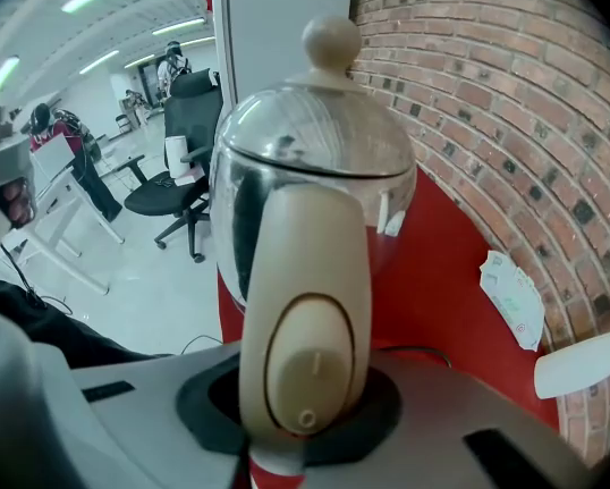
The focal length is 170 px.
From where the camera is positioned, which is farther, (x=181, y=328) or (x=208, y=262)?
(x=208, y=262)

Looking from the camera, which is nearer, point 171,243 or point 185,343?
point 185,343

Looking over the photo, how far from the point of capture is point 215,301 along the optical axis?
878 millimetres

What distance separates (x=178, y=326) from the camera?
0.76m

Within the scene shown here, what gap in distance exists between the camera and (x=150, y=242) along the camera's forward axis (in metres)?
1.07

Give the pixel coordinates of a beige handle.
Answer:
(307,305)

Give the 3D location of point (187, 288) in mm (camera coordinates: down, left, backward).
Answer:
(272, 726, -898)

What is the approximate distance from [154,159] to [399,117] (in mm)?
3403

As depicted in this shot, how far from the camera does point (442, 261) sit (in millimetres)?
282

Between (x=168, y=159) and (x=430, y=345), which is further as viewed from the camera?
(x=168, y=159)

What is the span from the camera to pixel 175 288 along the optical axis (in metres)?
0.89

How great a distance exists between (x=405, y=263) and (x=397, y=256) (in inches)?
0.70

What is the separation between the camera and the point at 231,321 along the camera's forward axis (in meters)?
0.19

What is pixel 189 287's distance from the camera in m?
0.90

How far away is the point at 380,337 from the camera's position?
0.20 meters

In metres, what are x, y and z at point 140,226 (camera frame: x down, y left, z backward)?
(-0.186, 1.491, -1.153)

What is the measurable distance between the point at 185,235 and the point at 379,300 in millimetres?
1372

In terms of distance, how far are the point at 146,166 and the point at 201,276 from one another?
2.58 metres
